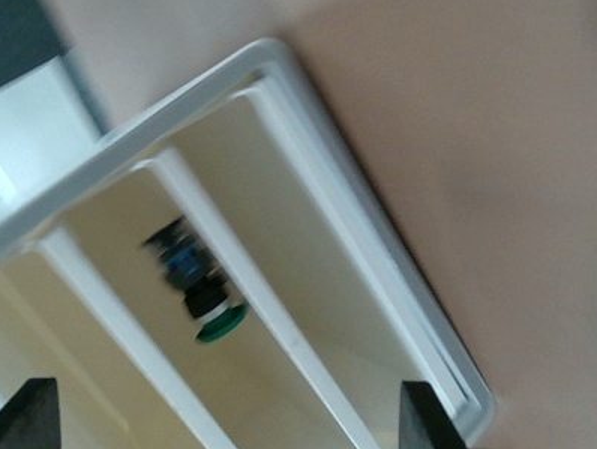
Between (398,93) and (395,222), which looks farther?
(395,222)

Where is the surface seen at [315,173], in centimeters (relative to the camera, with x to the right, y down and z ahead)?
(0.9, -2.9, 33.2)

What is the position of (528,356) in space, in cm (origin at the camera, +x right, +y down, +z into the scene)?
(12.5, 7.2, 32.9)

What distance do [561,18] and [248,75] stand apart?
16.6 centimetres

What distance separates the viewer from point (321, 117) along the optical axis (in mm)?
328

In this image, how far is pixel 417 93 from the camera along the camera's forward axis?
0.26m

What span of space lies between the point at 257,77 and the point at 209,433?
189mm

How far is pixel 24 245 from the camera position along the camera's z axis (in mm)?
267

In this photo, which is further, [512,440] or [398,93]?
[512,440]

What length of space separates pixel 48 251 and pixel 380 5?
185 millimetres

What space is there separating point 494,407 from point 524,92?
251 mm

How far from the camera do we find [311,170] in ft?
1.09

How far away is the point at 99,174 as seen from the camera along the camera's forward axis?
270 mm

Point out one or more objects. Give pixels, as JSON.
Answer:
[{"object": "green button", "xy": [206, 298]}]

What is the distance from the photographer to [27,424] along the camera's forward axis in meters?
0.13

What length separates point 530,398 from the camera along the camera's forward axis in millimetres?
357

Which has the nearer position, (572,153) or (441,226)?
(572,153)

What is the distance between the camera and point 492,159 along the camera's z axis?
0.825ft
